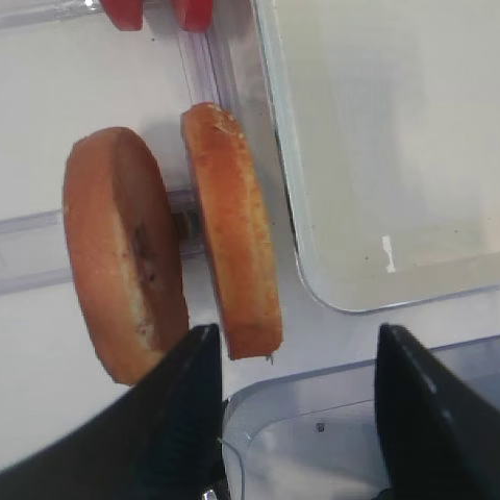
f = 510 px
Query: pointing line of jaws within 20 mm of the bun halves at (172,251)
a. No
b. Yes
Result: a
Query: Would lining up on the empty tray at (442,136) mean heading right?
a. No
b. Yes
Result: b
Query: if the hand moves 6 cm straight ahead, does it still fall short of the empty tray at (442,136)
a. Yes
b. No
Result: a
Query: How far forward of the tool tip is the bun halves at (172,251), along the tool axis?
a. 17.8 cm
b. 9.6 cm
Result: b
